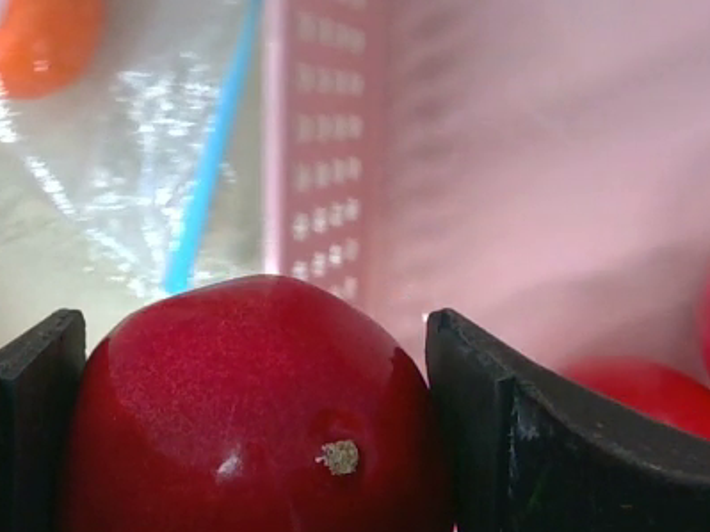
from the camera's view, the glossy dark-red plastic apple at <255, 465> is, relative to the pink perforated plastic basket at <536, 82>, on the left.
toward the glossy dark-red plastic apple at <255, 465>, the camera-relative depth direction for the pink perforated plastic basket at <536, 82>: closer
The vertical direction in the picture that takes the pink perforated plastic basket at <536, 82> to the glossy dark-red plastic apple at <255, 465> is down.
